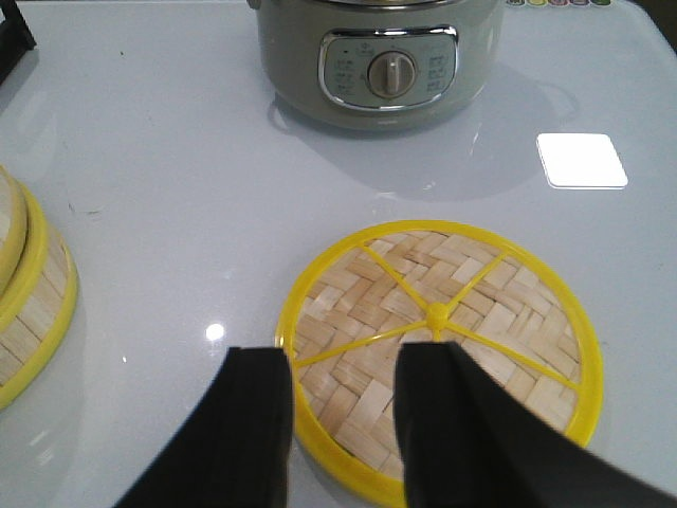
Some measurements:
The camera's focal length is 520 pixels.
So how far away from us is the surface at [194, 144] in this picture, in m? 0.525 m
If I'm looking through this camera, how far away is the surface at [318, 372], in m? 0.336 m
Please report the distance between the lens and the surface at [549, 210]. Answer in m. 0.460 m
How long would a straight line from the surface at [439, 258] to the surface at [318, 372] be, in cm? 12.5 cm
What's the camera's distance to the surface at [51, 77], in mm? 603 mm
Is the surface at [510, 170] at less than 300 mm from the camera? No
